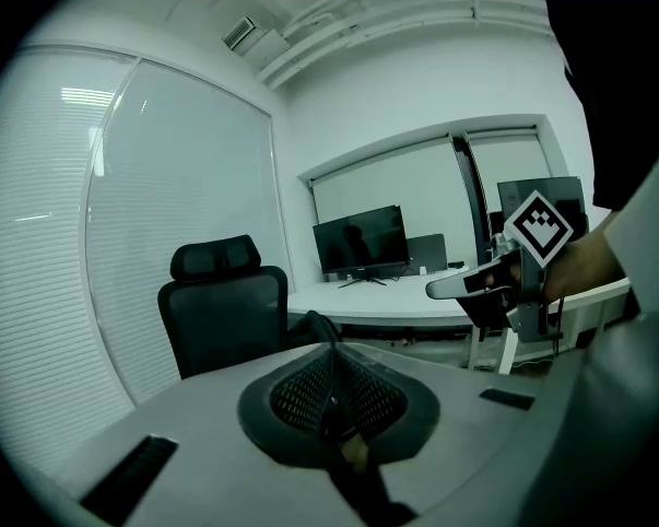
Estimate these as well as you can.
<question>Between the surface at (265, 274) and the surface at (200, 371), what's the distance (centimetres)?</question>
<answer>47.6 centimetres</answer>
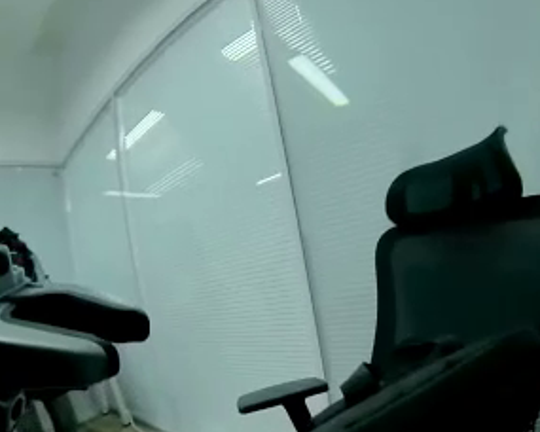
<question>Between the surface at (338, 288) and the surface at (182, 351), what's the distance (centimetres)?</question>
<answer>103.0 centimetres</answer>
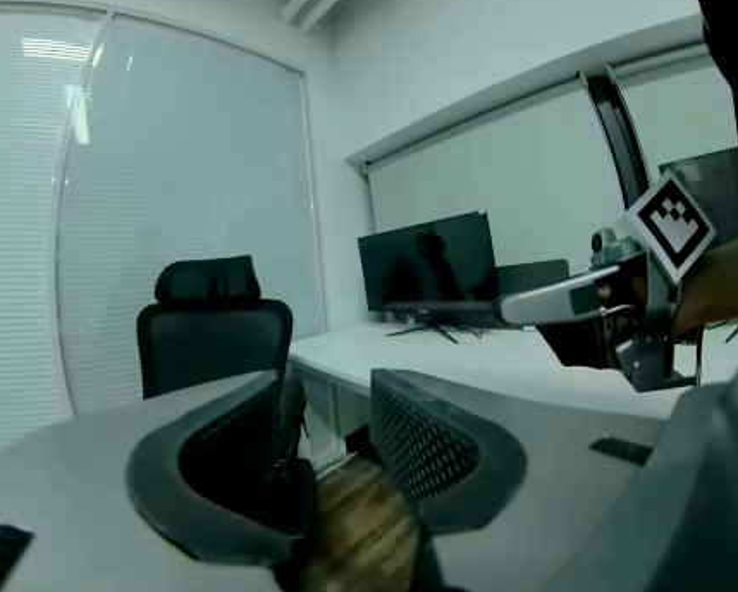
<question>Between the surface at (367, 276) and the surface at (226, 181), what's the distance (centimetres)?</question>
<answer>83.5 centimetres</answer>
